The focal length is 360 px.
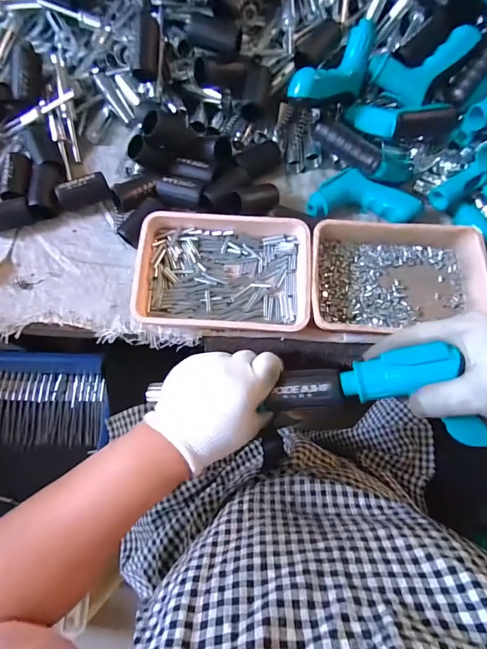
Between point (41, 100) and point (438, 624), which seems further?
point (41, 100)

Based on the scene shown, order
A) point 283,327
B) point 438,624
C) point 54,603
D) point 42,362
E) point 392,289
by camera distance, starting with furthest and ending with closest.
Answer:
point 42,362 > point 392,289 > point 283,327 > point 54,603 > point 438,624

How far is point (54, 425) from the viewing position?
2.258 ft

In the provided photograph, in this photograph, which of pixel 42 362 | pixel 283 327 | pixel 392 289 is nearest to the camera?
pixel 283 327

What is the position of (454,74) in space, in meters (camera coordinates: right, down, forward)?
(0.301, -0.358, 0.511)

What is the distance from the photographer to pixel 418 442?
1.659 feet

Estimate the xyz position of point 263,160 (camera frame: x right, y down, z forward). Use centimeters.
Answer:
(2.7, -22.4, 48.7)

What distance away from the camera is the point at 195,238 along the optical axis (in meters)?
0.44

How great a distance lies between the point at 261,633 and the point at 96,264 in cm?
40.8

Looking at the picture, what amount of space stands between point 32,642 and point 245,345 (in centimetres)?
30.2

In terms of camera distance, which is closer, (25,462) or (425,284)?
(425,284)

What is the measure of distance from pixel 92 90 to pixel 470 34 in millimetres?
505

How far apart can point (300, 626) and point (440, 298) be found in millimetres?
379

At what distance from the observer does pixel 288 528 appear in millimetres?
273

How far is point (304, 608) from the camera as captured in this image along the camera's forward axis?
0.678 feet

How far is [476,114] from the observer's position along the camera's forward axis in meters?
0.45

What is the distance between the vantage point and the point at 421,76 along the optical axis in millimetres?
446

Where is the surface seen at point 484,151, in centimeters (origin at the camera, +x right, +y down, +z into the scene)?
(29.8, -21.4, 44.2)

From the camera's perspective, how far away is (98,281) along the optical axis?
1.472 feet

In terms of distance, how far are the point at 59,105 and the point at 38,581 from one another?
542mm

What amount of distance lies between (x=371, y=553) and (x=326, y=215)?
0.37m

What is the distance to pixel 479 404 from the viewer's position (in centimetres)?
23.9

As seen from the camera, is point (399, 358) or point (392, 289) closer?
point (399, 358)
